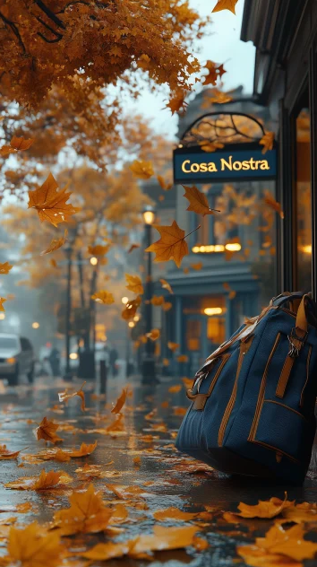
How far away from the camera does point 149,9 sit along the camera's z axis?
242 inches

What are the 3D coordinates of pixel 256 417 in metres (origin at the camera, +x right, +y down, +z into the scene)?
(0.57, 0.77, 4.47)

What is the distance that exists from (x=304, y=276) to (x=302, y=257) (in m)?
0.25

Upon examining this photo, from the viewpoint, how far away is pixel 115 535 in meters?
3.45

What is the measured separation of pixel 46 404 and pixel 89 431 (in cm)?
690

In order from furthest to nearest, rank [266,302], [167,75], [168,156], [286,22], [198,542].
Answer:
[168,156]
[266,302]
[286,22]
[167,75]
[198,542]

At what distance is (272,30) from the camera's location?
8.02m

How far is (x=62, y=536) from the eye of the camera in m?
3.43

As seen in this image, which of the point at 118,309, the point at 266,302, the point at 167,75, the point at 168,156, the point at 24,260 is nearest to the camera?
the point at 167,75

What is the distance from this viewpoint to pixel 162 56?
5.62 metres

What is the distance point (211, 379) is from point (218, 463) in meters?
0.53

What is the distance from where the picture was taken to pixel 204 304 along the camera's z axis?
3431cm

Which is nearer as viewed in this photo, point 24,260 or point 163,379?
point 163,379

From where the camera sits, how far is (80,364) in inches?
1247

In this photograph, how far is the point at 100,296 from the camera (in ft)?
25.9

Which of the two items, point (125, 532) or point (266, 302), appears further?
point (266, 302)

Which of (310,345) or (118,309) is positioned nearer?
(310,345)

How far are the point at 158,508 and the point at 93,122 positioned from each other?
6784 mm

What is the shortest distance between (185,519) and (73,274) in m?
43.9

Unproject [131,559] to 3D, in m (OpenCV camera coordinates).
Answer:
(-0.11, 1.10, 3.11)

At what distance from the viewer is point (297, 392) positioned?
4636 millimetres

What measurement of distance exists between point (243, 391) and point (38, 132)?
36.3 ft

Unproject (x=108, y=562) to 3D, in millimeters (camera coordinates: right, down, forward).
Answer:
(-196, 1100, 3067)
